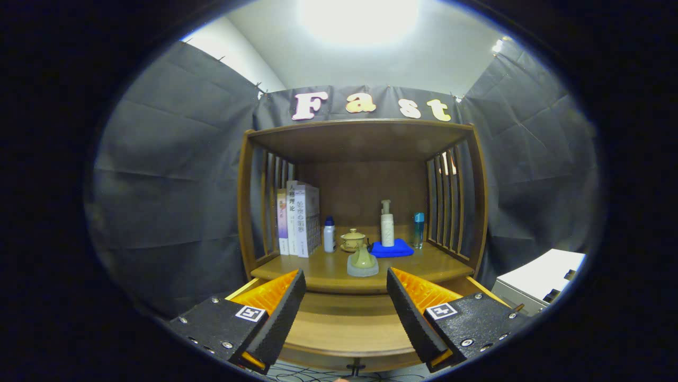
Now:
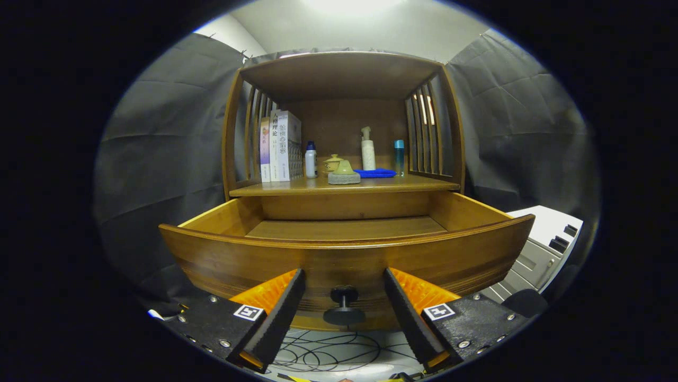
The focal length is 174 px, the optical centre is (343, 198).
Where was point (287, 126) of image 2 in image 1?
[304, 202]
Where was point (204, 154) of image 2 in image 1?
[220, 203]
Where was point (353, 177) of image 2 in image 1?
[371, 271]
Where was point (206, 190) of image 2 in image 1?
[223, 239]
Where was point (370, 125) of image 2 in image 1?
[390, 193]
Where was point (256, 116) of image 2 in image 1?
[271, 188]
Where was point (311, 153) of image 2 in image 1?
[330, 229]
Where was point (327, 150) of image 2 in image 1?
[345, 218]
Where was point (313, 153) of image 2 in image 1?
[332, 229]
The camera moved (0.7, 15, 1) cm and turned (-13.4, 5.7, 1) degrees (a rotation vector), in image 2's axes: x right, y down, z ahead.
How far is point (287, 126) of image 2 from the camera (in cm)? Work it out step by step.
In image 1: (304, 202)
Lens distortion: too large to triangulate
Depth by eye ≈ 45.8 cm
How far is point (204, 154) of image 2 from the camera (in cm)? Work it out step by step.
In image 1: (220, 203)
Lens distortion: too large to triangulate
Depth by eye ≈ 71.1 cm
